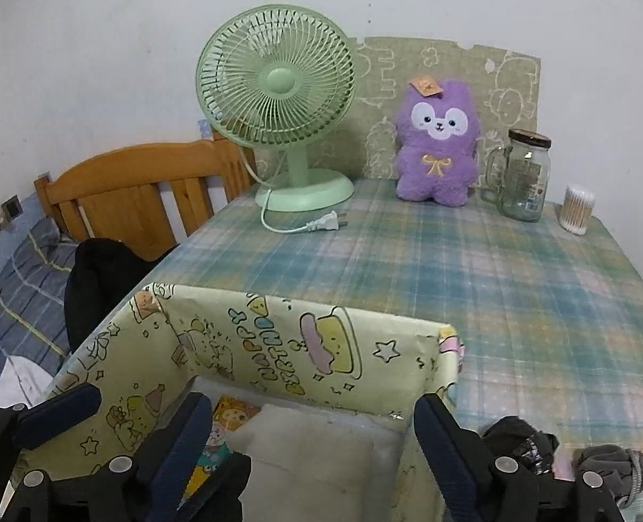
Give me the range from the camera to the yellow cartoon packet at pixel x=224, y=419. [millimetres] 181 millimetres
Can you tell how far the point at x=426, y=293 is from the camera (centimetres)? 32.6 centimetres
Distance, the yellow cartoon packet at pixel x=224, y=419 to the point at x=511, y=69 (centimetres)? 65.1 centimetres
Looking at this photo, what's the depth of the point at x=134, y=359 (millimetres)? 183 millimetres
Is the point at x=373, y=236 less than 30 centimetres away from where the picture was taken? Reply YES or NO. NO
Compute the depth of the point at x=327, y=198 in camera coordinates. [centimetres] 53.3 centimetres
